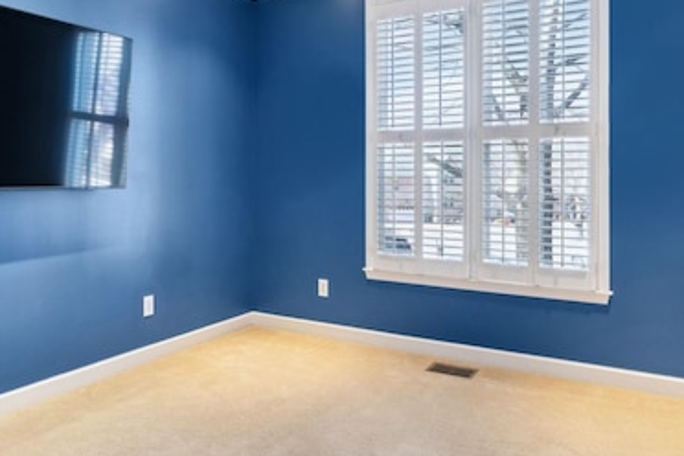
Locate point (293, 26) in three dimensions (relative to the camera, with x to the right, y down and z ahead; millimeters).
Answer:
(-375, -1544, 4112)

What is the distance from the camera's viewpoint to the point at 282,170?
14.0 ft

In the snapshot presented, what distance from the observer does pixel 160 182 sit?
11.7ft

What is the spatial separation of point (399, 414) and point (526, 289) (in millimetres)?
1126

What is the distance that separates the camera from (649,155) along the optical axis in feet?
9.99

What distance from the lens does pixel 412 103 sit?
12.1 feet

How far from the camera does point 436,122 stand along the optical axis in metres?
3.61

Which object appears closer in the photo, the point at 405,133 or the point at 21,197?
the point at 21,197

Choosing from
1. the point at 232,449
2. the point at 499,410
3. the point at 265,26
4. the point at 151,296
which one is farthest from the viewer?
the point at 265,26

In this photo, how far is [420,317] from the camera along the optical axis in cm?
380

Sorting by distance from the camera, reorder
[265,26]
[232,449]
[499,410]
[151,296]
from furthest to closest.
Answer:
[265,26], [151,296], [499,410], [232,449]

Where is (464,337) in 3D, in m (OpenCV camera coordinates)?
(0.77, 0.68, 3.66)

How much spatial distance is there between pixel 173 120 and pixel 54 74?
3.27ft

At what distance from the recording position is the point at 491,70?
11.1 ft

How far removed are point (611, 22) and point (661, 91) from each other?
0.46 m

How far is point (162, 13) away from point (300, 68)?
42.7 inches

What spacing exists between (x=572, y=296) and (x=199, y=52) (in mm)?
2870

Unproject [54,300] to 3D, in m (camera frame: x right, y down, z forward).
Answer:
(-1.55, 0.38, 2.96)

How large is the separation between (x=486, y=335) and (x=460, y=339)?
171 mm

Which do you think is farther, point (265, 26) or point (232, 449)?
point (265, 26)

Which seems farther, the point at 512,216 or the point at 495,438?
the point at 512,216

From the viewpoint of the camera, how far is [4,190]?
2.66 meters

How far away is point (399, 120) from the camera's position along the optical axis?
3748 mm
